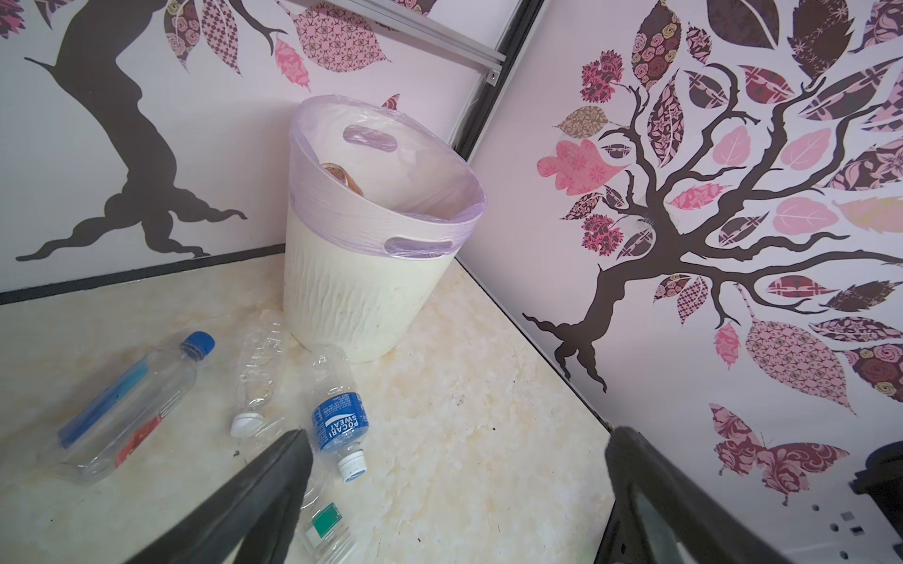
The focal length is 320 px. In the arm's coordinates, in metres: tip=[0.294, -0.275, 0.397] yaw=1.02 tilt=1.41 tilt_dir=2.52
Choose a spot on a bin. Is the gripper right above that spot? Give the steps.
Bin: pixel (361, 293)
Going straight down, the gripper lands: below the image
Gap right in the image ~ -0.040 m
Gap up in the image ~ 0.263 m
Image right, in the arm's axes = (cos(yaw), sin(yaw)) = (cos(1.02), sin(1.02)) = (0.523, 0.852)
Image up, in the arm's axes = (-sin(yaw), cos(yaw)) = (-0.852, 0.523)
Move = gap right * image right + gap up * image up = -0.040 * (0.523, 0.852) + 0.263 * (-0.852, 0.523) = (-0.245, 0.103) m
Goal = tip + move = (0.294, -0.275) + (-0.245, 0.103) = (0.049, -0.172) m
Distance to move = sqrt((-0.245)**2 + 0.103**2) = 0.266 m
Lined up (within 0.02 m)? 0.266 >= 0.02, so no
